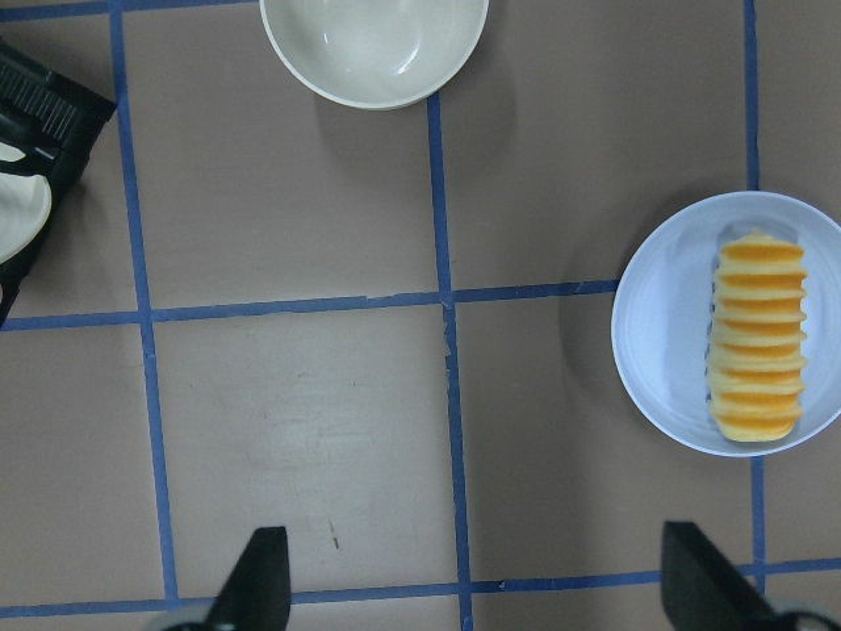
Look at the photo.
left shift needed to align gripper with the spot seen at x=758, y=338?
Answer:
No.
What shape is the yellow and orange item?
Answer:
Long and ridged.
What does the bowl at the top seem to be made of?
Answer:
It seems to be made of glossy ceramic or plastic.
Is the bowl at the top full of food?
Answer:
No, it's empty.
